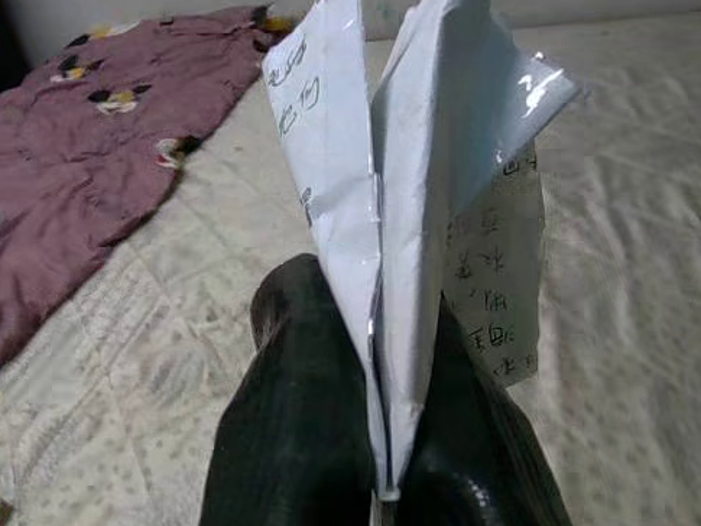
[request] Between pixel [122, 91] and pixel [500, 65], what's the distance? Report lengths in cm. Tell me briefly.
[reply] The 3D distance between pixel [122, 91] and pixel [500, 65] comes to 124.4 cm.
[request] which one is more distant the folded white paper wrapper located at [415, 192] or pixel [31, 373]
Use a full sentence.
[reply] Of the two, the folded white paper wrapper located at [415, 192] and pixel [31, 373], the farther is pixel [31, 373].
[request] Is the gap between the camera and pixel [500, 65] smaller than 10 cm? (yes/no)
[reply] yes
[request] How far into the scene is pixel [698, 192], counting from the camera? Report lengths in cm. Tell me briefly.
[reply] The depth of pixel [698, 192] is 69.2 cm.
